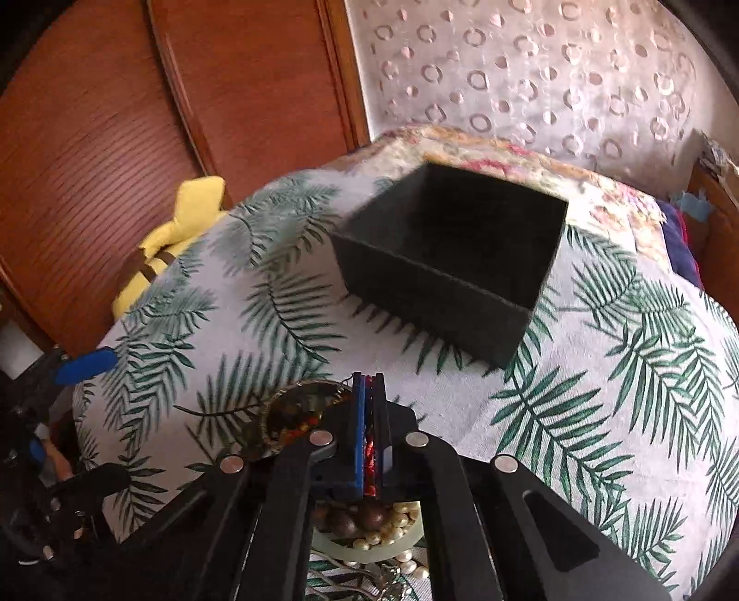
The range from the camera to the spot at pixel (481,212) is 8.5 inches.
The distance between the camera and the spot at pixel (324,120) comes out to 39.2 inches.
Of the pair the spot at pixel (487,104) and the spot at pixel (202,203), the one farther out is the spot at pixel (487,104).
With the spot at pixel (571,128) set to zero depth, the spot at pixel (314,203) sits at -32.8 inches.
